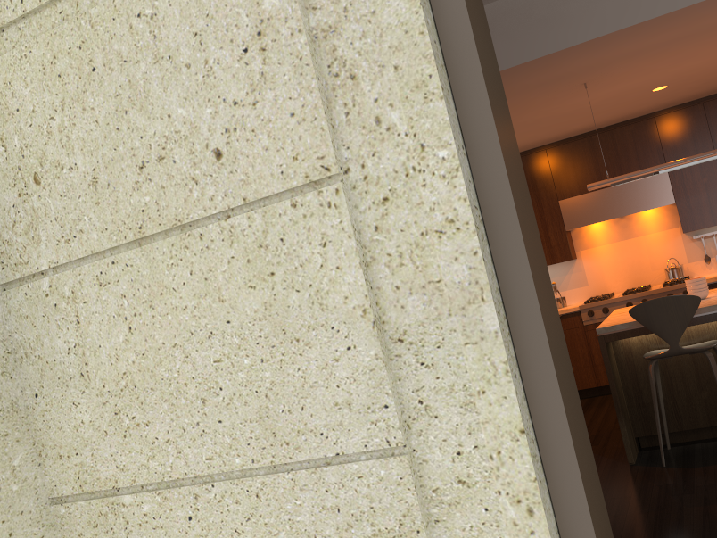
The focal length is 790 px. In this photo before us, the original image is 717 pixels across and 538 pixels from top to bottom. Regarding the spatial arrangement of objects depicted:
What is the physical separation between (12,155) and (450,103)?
1080 mm

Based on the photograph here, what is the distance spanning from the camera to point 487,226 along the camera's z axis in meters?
1.48

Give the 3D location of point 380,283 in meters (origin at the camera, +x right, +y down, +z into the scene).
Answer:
(0.04, 0.03, 1.52)

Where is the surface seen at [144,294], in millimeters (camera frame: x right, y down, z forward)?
(-472, 57, 1746)

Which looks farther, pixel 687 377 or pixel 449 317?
pixel 687 377

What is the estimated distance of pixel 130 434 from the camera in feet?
5.87

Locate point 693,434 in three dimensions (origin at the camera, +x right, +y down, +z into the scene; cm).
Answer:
(227, 112, 531)

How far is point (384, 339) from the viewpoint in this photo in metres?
1.53

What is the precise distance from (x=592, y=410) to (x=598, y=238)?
2.01 metres

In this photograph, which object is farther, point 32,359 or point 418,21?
point 32,359

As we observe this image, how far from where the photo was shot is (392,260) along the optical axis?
151 cm

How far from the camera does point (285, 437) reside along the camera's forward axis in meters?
1.61

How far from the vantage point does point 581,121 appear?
7279mm

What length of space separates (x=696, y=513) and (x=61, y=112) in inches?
141

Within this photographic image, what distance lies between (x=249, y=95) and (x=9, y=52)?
68 centimetres

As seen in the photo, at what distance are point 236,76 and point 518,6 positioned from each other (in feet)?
11.5

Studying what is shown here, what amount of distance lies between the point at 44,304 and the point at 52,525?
21.2 inches

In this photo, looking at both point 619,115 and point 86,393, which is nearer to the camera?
point 86,393

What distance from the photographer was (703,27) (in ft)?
16.0

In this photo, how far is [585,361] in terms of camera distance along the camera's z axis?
776 centimetres

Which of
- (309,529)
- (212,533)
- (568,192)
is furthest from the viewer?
(568,192)

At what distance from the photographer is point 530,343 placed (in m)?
1.45

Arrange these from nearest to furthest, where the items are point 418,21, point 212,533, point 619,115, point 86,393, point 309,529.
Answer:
1. point 418,21
2. point 309,529
3. point 212,533
4. point 86,393
5. point 619,115
